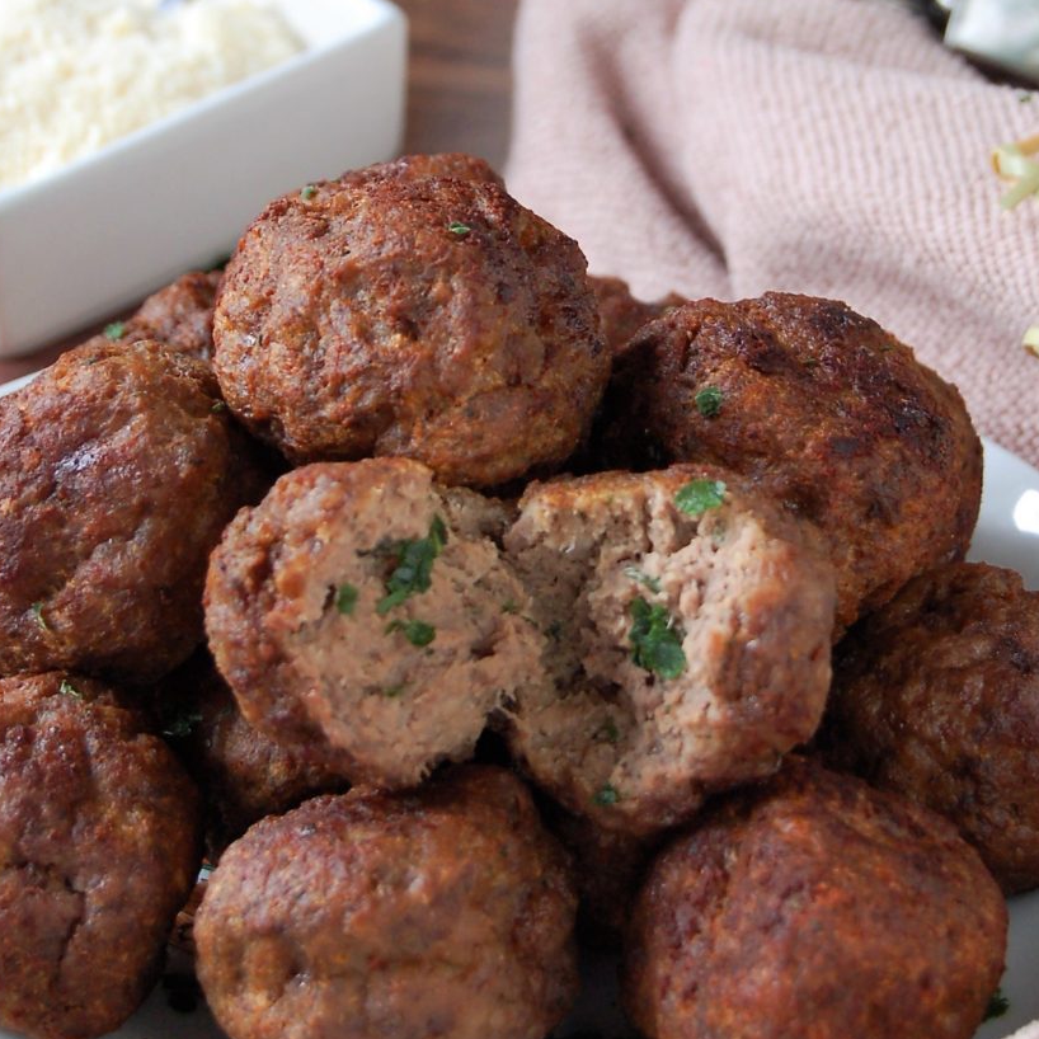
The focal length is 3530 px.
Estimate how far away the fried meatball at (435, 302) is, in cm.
46.5
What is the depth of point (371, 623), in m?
0.434
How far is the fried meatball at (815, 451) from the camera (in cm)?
47.8
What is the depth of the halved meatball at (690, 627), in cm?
45.0
